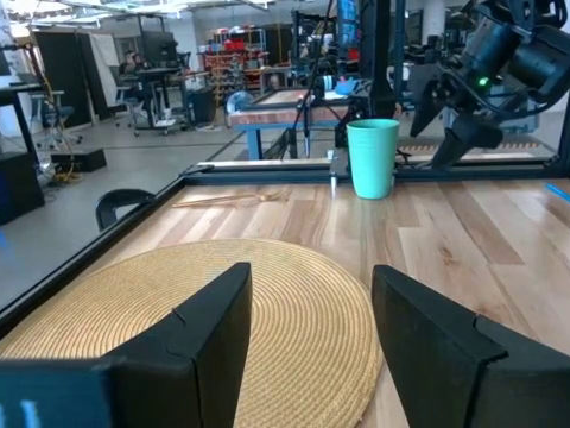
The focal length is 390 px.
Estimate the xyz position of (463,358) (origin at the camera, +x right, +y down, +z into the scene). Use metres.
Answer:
(0.030, 0.024, 0.064)

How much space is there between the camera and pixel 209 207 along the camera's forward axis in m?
0.678

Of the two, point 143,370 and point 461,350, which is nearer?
point 143,370

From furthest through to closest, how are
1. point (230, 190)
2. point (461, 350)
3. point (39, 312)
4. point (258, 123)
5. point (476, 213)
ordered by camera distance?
point (258, 123) > point (230, 190) > point (476, 213) > point (39, 312) > point (461, 350)

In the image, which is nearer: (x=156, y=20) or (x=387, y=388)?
(x=387, y=388)

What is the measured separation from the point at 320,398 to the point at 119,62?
17.095ft

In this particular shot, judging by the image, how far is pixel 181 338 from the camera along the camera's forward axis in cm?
6.3

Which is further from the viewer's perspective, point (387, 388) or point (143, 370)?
point (387, 388)

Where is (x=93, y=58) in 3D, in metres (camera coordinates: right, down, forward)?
(-2.229, -1.800, 4.441)

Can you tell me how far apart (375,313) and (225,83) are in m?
5.271

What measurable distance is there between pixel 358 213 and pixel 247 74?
4703mm

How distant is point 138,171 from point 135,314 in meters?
3.803

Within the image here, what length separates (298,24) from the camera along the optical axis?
9.150 feet

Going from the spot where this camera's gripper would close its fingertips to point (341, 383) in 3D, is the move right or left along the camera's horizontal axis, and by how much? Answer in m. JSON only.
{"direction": "right", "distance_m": 0.034}

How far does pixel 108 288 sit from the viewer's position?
44.6 centimetres

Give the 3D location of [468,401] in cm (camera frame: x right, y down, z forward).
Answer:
(3.1, 3.1, 6.3)

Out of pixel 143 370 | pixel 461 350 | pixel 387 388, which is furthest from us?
pixel 387 388

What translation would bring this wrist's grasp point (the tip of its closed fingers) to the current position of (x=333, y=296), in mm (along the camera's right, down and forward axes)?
(40, 66, 290)

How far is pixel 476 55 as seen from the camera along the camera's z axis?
0.502 meters

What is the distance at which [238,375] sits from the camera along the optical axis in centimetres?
8.6

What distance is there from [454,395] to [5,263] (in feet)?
9.527

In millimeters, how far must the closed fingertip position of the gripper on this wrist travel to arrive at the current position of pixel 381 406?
213

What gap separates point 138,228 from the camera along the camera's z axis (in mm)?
610

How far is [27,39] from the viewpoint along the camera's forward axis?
12.824 feet

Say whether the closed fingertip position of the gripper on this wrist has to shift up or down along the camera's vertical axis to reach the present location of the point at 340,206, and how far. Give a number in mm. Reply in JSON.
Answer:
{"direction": "up", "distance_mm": 33}

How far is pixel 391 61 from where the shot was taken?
0.730 m

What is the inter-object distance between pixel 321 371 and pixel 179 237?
1.093ft
